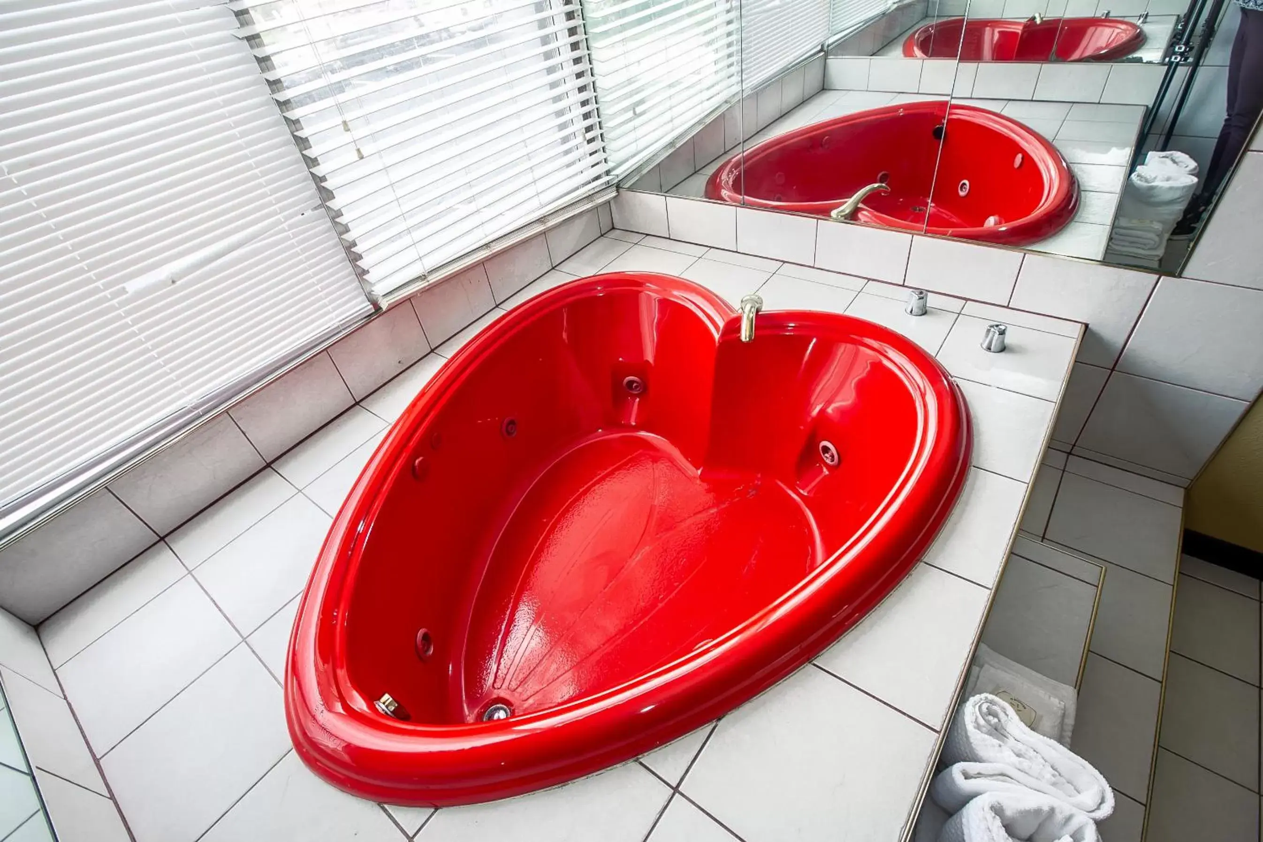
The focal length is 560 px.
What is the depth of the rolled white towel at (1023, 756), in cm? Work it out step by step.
Edge pixels: (933, 788), (1114, 801)
Real size ≈ 24.8 cm
Size in pixels = √((1114 - 933)² + (801 - 788)²) = 181 px
Distance = focal length · real size / size in pixels = 560 · 24.8 / 181 = 76.7 cm
